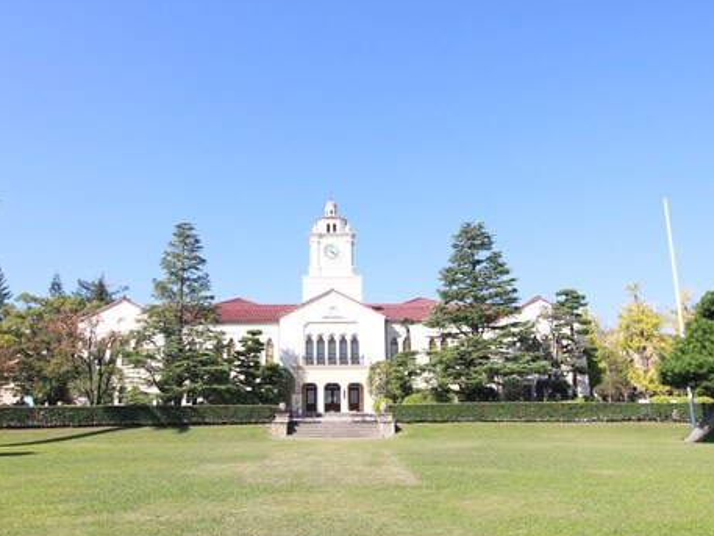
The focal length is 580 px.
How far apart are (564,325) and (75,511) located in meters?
36.3

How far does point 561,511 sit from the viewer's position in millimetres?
8586

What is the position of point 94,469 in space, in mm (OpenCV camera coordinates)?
(-6800, 5243, 14574)

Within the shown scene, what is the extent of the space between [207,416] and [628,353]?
30.7m

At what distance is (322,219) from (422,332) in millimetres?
14042

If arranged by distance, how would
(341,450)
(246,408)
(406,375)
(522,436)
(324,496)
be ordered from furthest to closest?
(406,375) → (246,408) → (522,436) → (341,450) → (324,496)

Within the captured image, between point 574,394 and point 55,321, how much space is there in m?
34.8

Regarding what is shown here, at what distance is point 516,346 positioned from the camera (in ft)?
126

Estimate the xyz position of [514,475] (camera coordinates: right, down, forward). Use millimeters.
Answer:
(3517, 4661, 12751)

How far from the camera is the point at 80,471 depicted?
1434cm

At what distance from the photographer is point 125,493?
34.4ft

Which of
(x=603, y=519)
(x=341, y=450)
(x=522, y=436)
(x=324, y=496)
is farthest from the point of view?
(x=522, y=436)

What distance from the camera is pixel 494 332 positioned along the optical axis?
4000 cm

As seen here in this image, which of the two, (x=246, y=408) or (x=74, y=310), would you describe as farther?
(x=74, y=310)

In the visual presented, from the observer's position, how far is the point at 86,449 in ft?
71.6

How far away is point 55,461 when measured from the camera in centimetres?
1697

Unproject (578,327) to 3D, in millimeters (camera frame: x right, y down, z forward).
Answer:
(15469, 4267, 40845)

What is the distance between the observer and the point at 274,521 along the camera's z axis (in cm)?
806

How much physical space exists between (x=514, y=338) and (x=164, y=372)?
72.5ft

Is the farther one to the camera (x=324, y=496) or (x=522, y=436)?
(x=522, y=436)

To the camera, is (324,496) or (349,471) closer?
(324,496)

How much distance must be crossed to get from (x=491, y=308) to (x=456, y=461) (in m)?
22.9

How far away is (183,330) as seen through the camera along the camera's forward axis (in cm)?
3556
